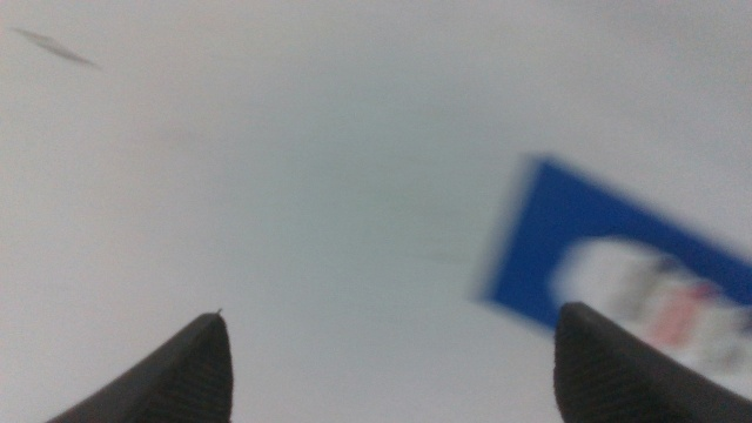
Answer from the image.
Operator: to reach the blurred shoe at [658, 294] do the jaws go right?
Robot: yep
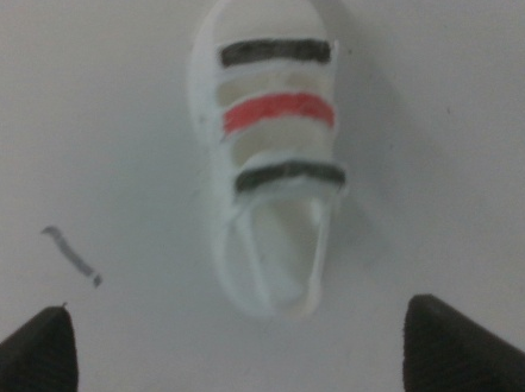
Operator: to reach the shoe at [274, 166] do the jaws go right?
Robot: yep
